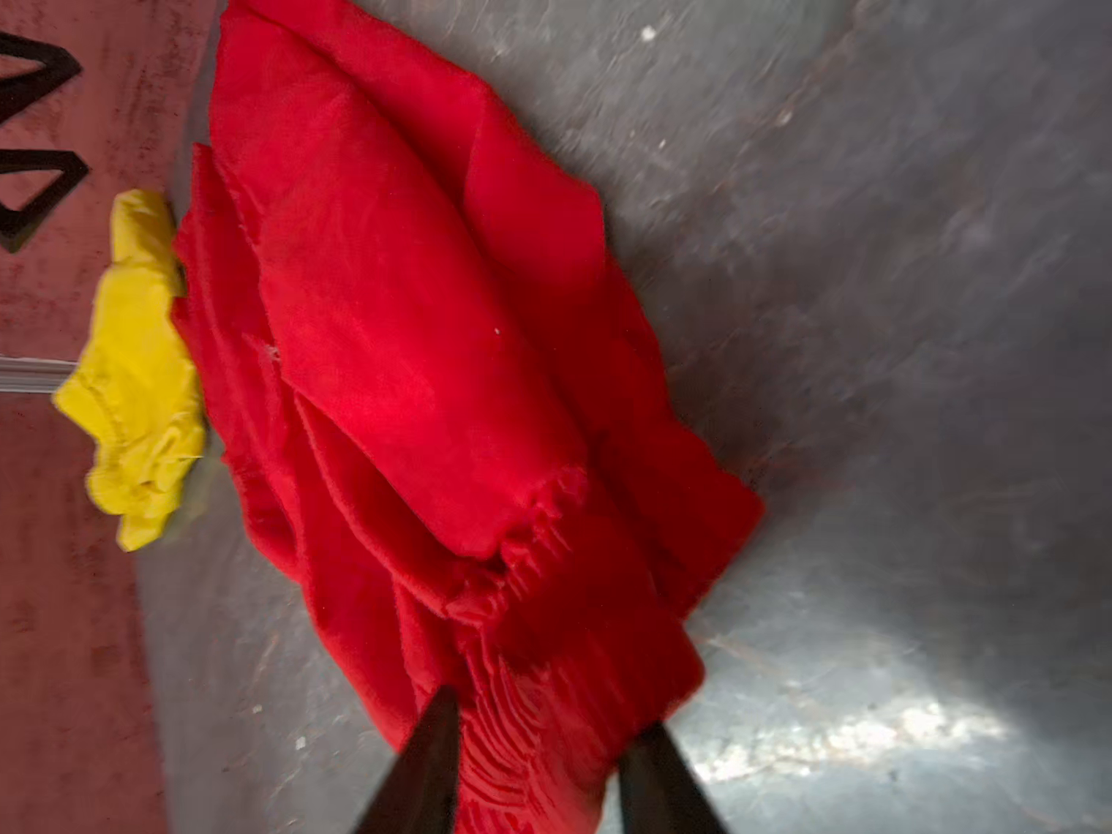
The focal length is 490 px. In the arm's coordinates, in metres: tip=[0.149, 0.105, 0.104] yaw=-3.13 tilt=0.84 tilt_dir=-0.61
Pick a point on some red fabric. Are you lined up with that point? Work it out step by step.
Red fabric: pixel (440, 412)
Going straight down, the gripper lands at: (718, 581)
Offset right in the picture ≈ -0.067 m
Offset up in the picture ≈ 0.054 m
Picture right, in the arm's axes = (cos(yaw), sin(yaw)) = (cos(-3.13), sin(-3.13)) = (-1.000, -0.012)
Picture up, in the arm's axes = (-sin(yaw), cos(yaw)) = (0.012, -1.000)
Move = offset right × picture right + offset up × picture up = -0.067 × (-1.000, -0.012) + 0.054 × (0.012, -1.000) = (0.068, -0.053) m
Target = tip + move = (0.149, 0.105) + (0.068, -0.053) = (0.217, 0.052) m
Length of the move = √(0.068² + (-0.053)²) = 0.086 m
Lined up (within 0.02 m)? 0.086 ≥ 0.02, so no
